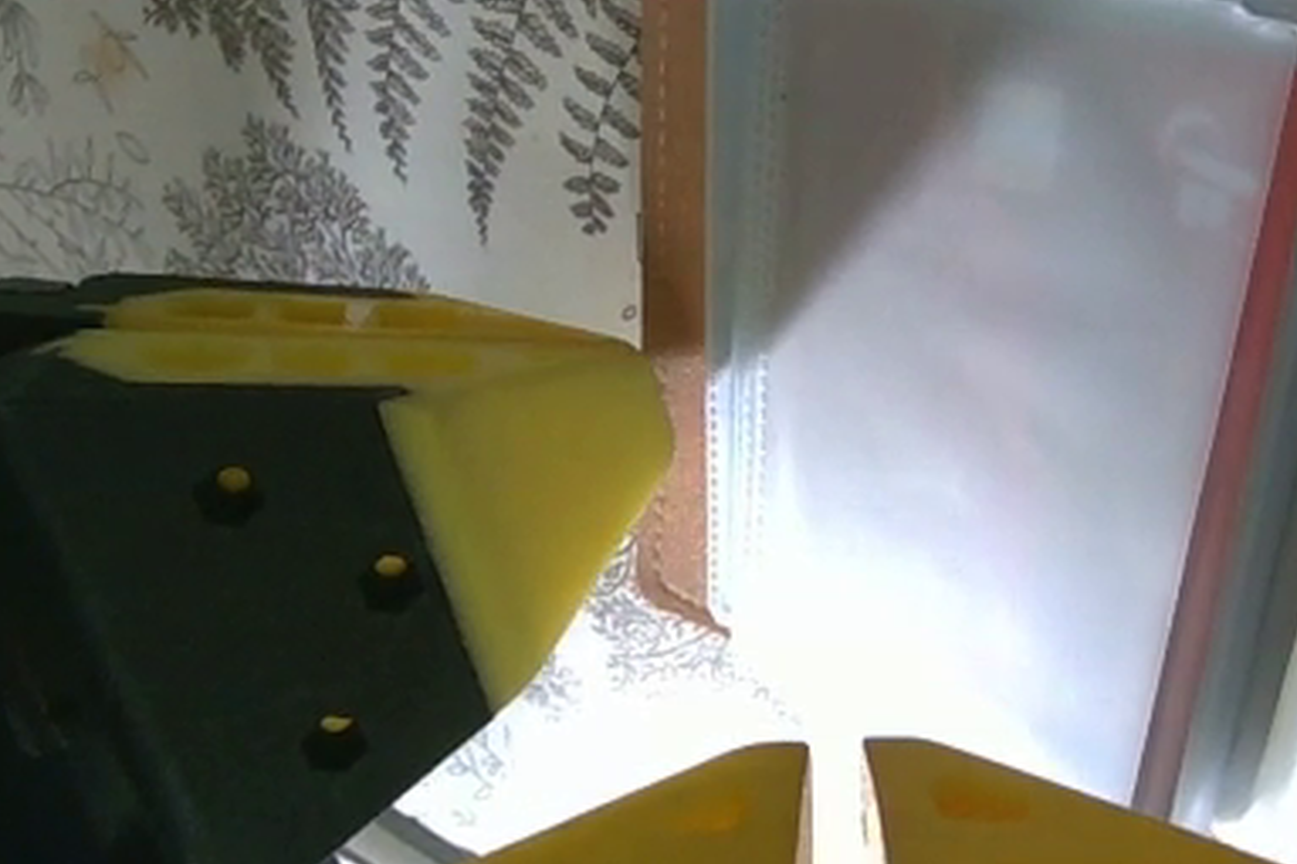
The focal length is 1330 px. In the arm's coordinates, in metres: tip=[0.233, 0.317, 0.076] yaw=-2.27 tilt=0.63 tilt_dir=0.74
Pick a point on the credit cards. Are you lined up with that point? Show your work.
Credit cards: at (1261, 337)
Spot straight below the gripper: (1123, 514)
Error right in the image: about 0.011 m
Error up in the image: about 0.021 m
Image right, in the arm's axes = (cos(yaw), sin(yaw)) = (cos(-2.27), sin(-2.27)) = (-0.644, -0.765)
Image up, in the arm's axes = (-sin(yaw), cos(yaw)) = (0.765, -0.644)
Move = error right * image right + error up * image up = 0.011 * (-0.644, -0.765) + 0.021 * (0.765, -0.644) = (0.009, -0.022) m
Goal = tip + move = (0.233, 0.317) + (0.009, -0.022) = (0.242, 0.295) m
Distance to move = sqrt(0.009^2 + (-0.022)^2) = 0.024 m
Lined up (within 0.02 m)? 0.024 >= 0.02, so no
